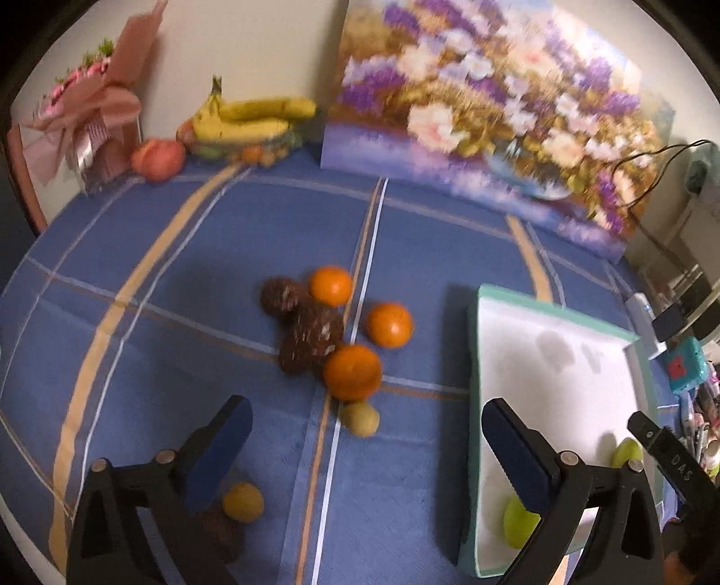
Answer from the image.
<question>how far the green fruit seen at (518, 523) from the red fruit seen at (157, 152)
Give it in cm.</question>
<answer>59.6 cm</answer>
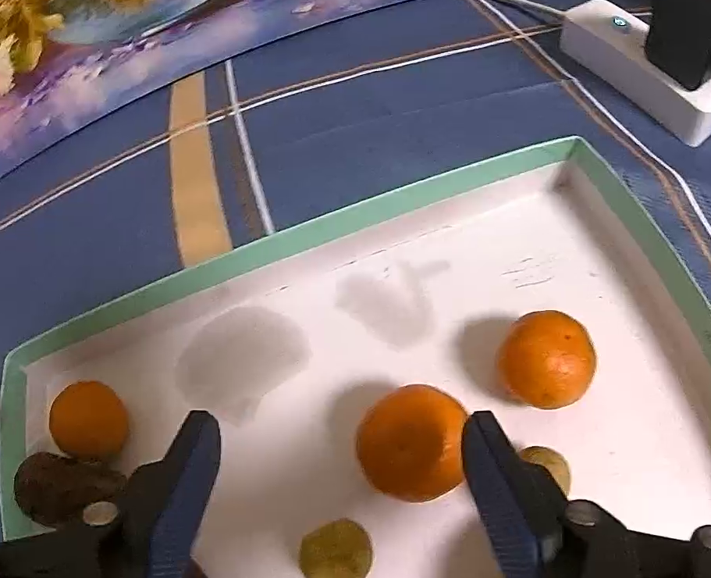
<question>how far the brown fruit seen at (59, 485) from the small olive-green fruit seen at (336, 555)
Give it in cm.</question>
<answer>11.6 cm</answer>
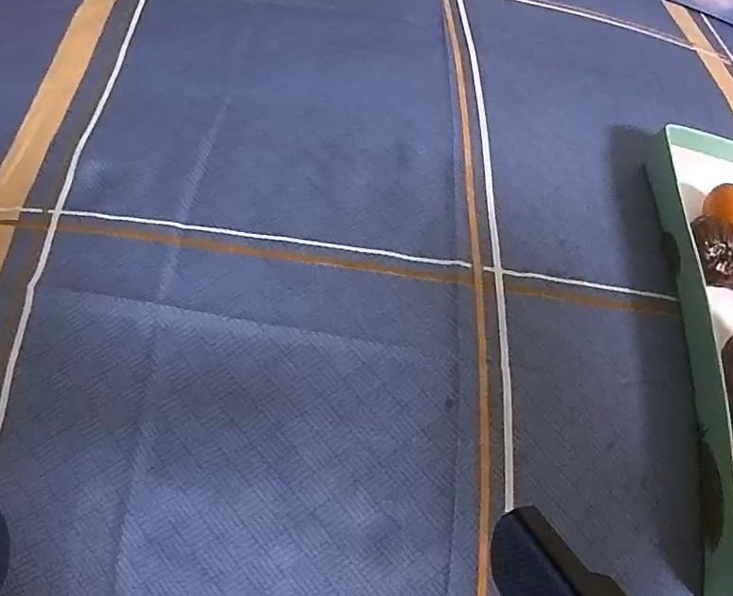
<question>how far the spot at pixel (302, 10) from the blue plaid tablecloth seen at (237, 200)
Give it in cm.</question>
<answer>15.5 cm</answer>
